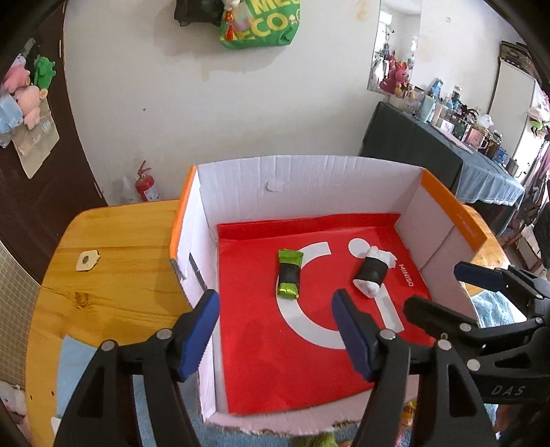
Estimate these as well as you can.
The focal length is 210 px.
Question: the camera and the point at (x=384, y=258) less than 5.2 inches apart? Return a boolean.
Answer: false

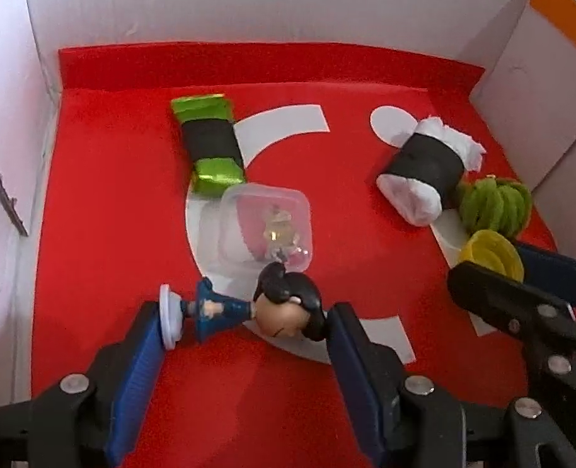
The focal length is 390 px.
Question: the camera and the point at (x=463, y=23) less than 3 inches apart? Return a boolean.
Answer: false

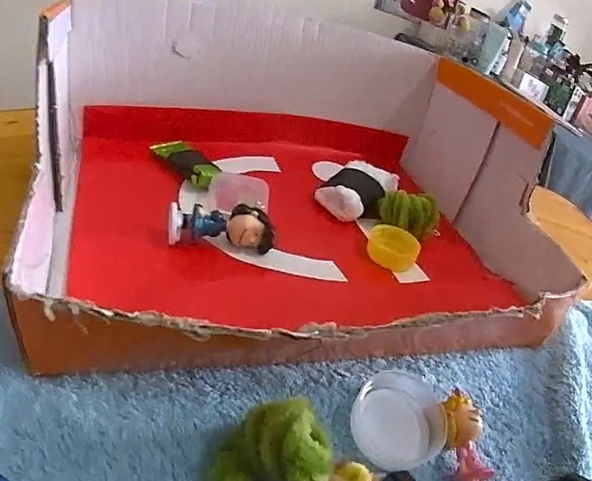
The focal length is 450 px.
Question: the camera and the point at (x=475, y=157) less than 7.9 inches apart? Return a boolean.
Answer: false

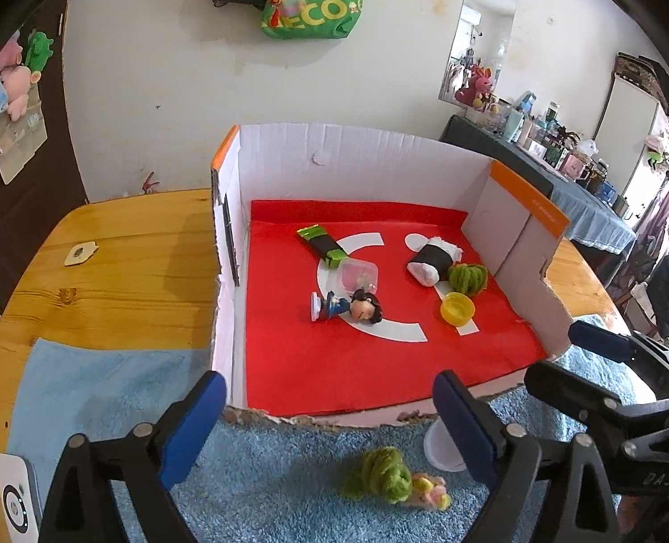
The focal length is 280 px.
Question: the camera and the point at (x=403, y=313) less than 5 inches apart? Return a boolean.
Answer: false

